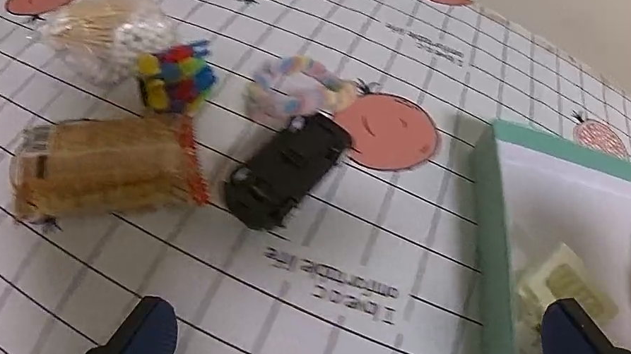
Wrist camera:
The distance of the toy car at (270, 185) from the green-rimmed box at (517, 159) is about 16.8 cm.
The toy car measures 3.2 cm across.
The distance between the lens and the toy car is 19.6 cm.
